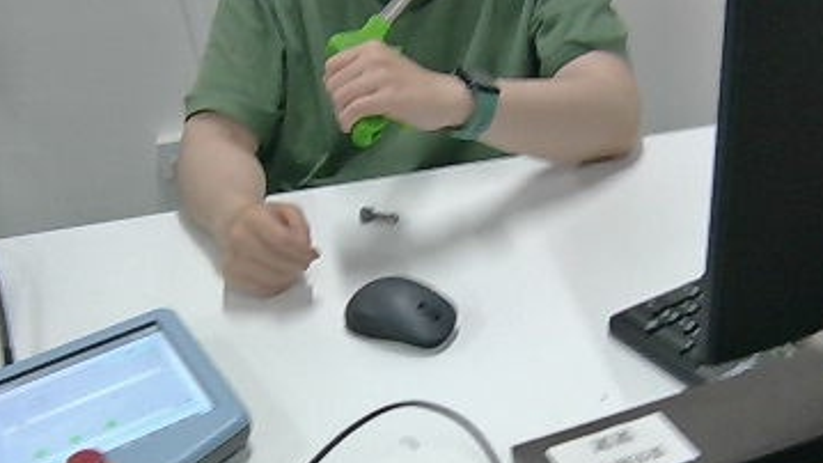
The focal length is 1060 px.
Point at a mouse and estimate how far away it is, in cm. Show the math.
Location: (395, 308)
Edge pixels: (350, 299), (455, 321)
Apparent size = sqrt((455 - 350)^2 + (321 - 299)^2) = 107 px
Actual size ≈ 9.6 cm
Depth = focal length * actual size / apparent size = 1060 * 9.6 / 107 = 95.1 cm
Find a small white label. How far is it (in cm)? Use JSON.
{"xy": [629, 452], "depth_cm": 65.1}
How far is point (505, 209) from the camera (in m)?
1.09
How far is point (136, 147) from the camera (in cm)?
242.0
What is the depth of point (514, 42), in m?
1.22
